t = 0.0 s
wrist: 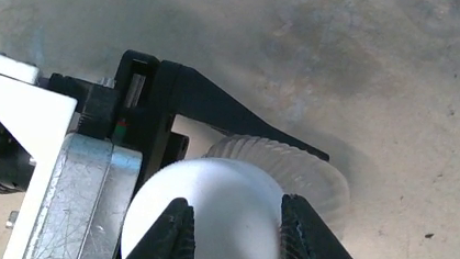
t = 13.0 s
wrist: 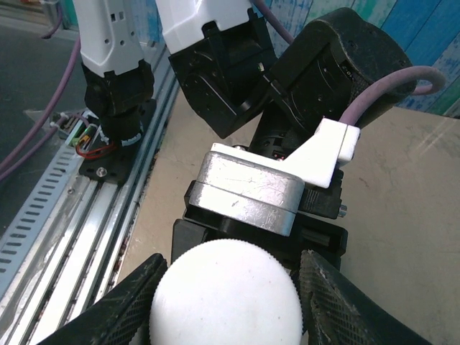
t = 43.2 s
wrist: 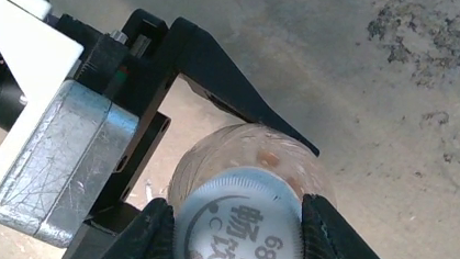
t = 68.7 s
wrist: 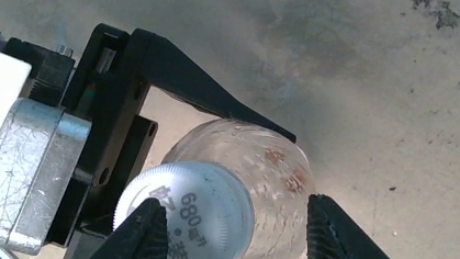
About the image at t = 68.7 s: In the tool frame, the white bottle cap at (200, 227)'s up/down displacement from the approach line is 0.2 inches down.
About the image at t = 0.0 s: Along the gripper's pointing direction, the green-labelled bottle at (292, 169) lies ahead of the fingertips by 2.4 inches.
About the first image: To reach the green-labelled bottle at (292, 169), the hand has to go right.
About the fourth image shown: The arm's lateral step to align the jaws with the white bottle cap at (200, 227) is 0.3 inches left.
